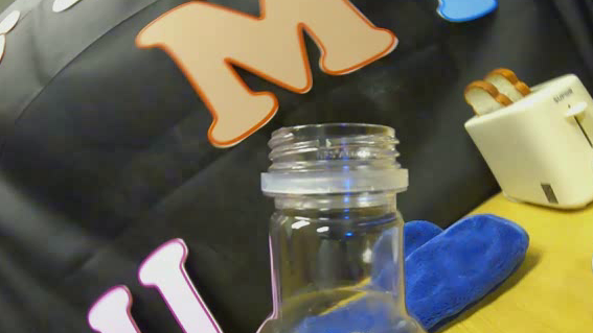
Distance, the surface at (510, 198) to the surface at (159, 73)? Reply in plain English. The vector from the surface at (510, 198) to the surface at (159, 73) has a length of 60.7 cm.
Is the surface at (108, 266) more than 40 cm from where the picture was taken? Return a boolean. true
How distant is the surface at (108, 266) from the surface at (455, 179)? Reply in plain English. The surface at (108, 266) lies at a distance from the surface at (455, 179) of about 62.0 cm.
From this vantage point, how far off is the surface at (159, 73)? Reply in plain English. The estimated depth of the surface at (159, 73) from the camera is 51.1 cm.
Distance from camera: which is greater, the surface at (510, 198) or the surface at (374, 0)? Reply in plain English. In this photo, of the surface at (510, 198) and the surface at (374, 0), the more distant one is the surface at (374, 0).
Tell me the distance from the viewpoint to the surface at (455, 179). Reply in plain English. From where the picture was taken, the surface at (455, 179) is about 49.1 cm away.
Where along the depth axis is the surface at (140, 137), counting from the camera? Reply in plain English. The depth of the surface at (140, 137) is 51.2 cm.
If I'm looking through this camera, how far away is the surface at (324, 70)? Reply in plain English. The surface at (324, 70) lies at roughly 51.3 cm from the camera.
